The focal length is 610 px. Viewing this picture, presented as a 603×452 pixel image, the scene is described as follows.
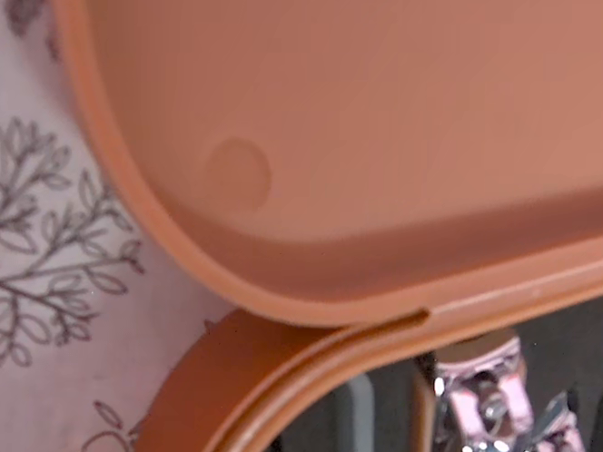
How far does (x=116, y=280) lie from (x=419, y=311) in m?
0.036

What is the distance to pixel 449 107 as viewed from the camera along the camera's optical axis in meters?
0.076

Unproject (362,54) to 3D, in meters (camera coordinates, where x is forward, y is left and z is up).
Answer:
(0.071, -0.006, 0.016)

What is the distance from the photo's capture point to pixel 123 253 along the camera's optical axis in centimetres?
6.8

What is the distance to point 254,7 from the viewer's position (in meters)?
0.066

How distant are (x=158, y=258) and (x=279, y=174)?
1.6 centimetres

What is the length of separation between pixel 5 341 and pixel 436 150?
2.08 inches

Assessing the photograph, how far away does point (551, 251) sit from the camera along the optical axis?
0.264ft

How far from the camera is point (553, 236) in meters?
0.084

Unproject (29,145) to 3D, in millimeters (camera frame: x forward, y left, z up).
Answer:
(62, 27, 7)

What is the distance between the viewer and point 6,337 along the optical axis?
64 millimetres

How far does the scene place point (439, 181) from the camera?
0.077 metres

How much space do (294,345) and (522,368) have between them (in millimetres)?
36

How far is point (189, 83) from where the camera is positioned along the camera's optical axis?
66 millimetres

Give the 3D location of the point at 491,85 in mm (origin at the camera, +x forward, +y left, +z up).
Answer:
(78, -23, 15)

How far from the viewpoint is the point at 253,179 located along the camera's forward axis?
6.9 centimetres
